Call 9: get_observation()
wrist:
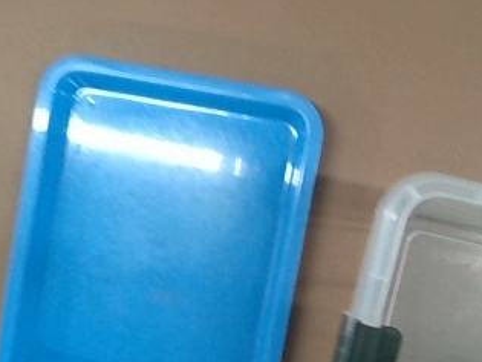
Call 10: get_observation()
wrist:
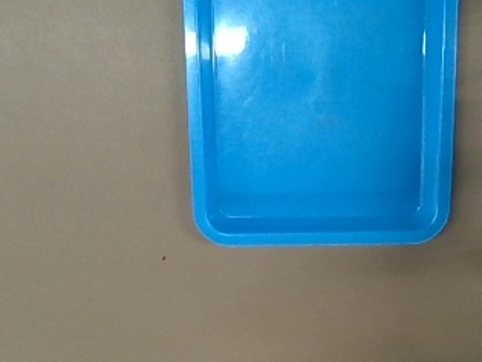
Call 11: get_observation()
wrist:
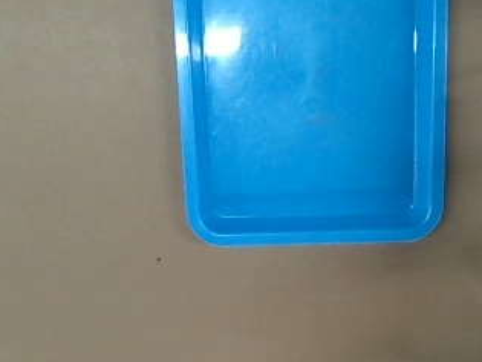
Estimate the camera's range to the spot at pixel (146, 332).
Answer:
around 67.7 centimetres
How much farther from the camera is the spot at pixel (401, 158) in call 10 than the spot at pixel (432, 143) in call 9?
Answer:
8.4 centimetres
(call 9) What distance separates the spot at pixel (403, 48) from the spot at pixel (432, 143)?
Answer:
around 9.1 centimetres
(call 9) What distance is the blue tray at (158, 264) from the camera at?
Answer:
around 57.0 centimetres
